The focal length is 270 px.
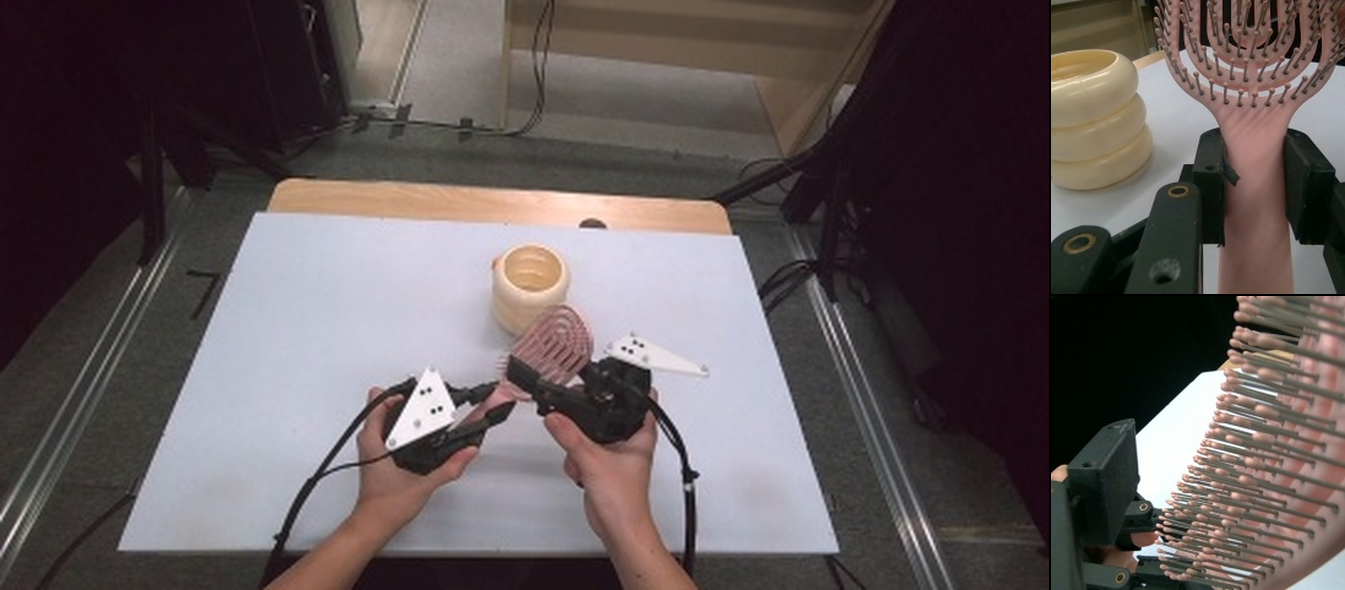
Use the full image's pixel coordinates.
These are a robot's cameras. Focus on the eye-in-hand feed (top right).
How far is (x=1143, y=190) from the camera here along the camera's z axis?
0.24 m

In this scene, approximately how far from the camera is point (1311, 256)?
16.9 centimetres

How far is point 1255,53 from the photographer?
0.09 metres

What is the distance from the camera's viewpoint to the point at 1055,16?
4.497 feet

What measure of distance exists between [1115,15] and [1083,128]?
5.271ft

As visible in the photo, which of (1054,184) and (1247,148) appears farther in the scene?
(1054,184)

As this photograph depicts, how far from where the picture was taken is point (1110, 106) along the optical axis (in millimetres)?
205

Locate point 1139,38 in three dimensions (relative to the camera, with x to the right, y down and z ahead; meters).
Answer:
(-0.367, -0.694, 1.736)

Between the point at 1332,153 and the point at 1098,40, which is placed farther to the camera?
the point at 1098,40

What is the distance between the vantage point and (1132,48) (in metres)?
1.72

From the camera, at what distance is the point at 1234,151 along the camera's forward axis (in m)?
0.10

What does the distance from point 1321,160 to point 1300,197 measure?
0.043ft

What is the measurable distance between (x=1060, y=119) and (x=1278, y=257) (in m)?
0.18

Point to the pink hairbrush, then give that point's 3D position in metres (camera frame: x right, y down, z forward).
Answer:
(1253, 79), at (0.020, -0.024, 0.091)

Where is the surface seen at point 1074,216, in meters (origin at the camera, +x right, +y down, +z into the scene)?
(-0.099, 0.056, 0.224)

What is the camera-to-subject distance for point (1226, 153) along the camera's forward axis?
9.8 cm

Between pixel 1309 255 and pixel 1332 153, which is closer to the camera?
pixel 1309 255

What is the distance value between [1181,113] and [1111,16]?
1487mm
